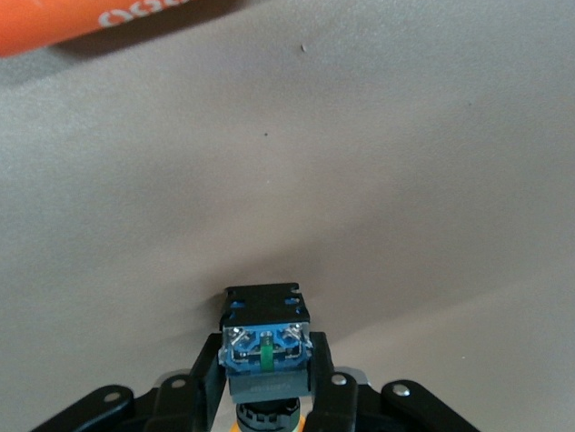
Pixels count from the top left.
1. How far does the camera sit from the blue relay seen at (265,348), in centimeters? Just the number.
13.1
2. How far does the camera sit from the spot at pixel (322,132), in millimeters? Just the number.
137
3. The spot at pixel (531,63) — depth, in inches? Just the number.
5.6
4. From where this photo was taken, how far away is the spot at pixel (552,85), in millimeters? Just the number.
147
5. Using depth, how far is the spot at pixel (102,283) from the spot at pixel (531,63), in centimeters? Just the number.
19.7
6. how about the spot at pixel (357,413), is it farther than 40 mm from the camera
Yes
